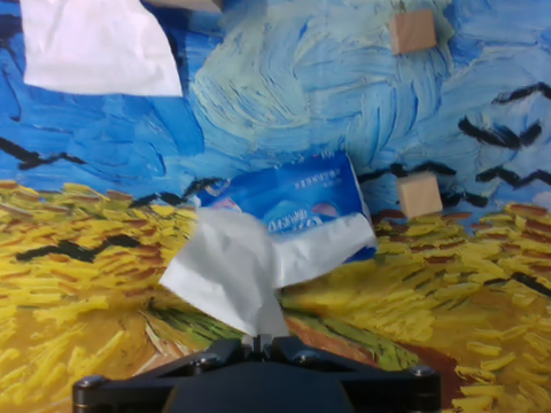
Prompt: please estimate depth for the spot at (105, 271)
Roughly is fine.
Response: The camera is 49 cm from the spot at (105, 271).

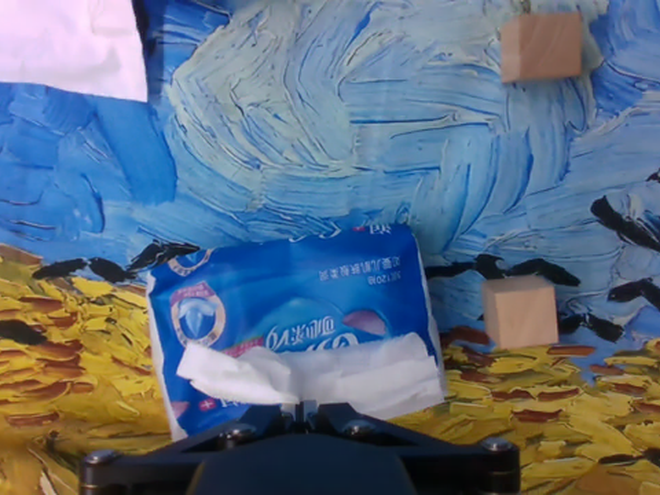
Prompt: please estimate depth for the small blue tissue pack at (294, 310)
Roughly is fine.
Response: The camera is 30 cm from the small blue tissue pack at (294, 310).

